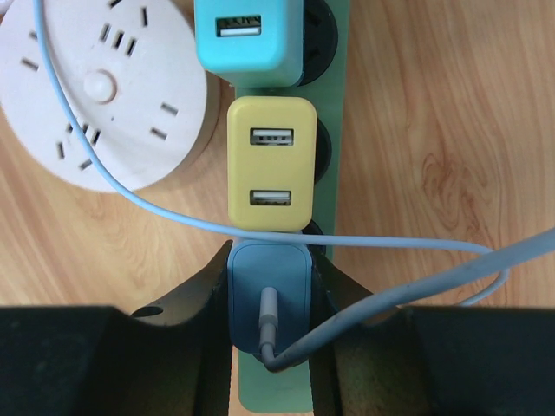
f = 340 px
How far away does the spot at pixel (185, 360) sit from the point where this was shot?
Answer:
Estimated at 5.7 cm.
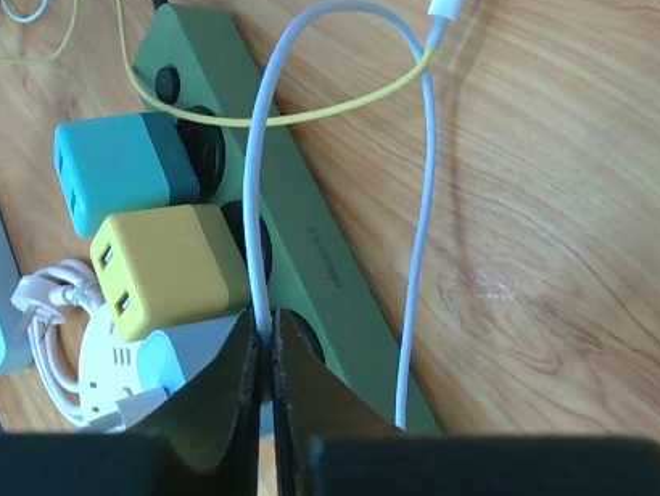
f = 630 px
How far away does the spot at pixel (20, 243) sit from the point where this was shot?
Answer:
Estimated at 44.0 cm.
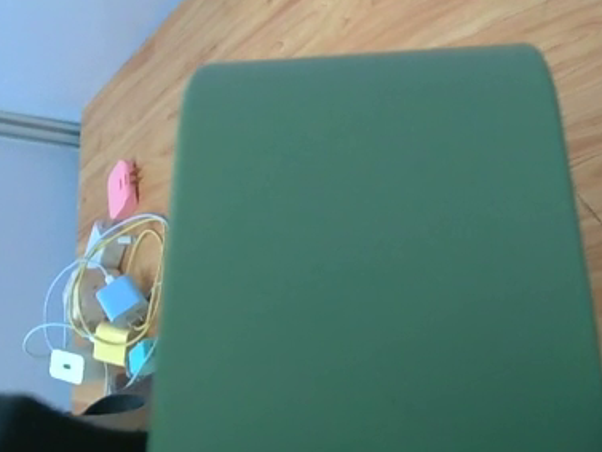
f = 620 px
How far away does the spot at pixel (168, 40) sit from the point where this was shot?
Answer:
Estimated at 73.0 cm.
